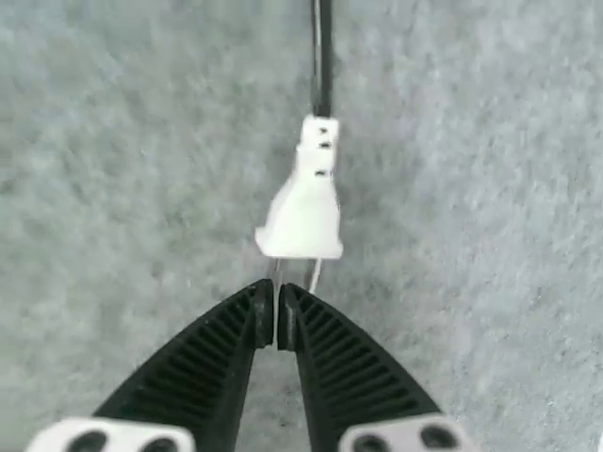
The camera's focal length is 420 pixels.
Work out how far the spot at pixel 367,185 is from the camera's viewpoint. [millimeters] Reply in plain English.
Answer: From the lens, the spot at pixel 367,185 is about 136 millimeters away.
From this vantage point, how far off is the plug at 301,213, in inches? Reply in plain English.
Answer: The estimated depth of the plug at 301,213 from the camera is 4.7 inches.
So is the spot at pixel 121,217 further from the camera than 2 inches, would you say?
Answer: yes
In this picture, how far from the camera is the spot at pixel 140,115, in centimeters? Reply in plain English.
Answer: From the viewpoint of this photo, the spot at pixel 140,115 is 10.5 centimeters away.
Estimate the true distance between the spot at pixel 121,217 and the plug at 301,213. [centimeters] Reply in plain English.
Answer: The spot at pixel 121,217 and the plug at 301,213 are 4.8 centimeters apart.
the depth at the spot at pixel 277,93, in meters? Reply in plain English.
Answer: The distance from the camera to the spot at pixel 277,93 is 0.115 meters.
